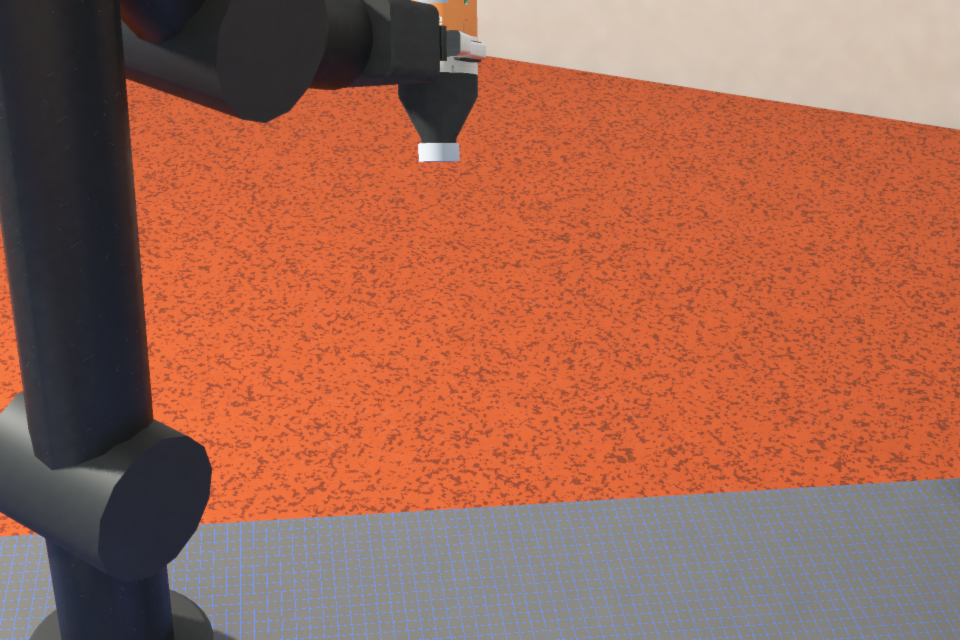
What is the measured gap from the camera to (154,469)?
866 mm

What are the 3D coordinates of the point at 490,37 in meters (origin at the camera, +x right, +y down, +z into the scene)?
(0.026, -0.710, 3.647)

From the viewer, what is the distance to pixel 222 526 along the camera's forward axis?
3.739 ft

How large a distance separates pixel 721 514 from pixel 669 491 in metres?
1.055

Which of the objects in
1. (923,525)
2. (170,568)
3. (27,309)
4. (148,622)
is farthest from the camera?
(923,525)

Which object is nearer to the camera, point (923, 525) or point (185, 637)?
point (185, 637)

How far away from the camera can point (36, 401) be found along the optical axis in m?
0.841

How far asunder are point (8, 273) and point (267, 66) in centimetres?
18.6

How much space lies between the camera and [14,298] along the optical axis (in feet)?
2.662

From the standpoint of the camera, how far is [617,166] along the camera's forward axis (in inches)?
124.65

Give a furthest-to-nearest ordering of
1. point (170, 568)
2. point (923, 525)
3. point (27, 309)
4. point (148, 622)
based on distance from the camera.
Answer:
point (923, 525), point (170, 568), point (148, 622), point (27, 309)

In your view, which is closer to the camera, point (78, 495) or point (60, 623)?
point (78, 495)

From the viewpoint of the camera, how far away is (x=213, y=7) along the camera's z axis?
31.14 inches

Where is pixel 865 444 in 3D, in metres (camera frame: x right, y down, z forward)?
(0.622, 0.201, 2.340)

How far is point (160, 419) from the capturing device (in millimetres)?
2327

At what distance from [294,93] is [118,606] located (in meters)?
0.341

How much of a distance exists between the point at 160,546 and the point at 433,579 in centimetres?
26.4

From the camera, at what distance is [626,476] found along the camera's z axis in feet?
7.373

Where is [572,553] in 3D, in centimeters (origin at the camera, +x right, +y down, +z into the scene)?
(7.2, 18.1, 112.8)

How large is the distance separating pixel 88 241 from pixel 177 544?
0.735ft

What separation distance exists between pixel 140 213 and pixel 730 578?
2.038 m

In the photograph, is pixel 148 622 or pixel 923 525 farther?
pixel 923 525

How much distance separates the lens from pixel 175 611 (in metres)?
1.009
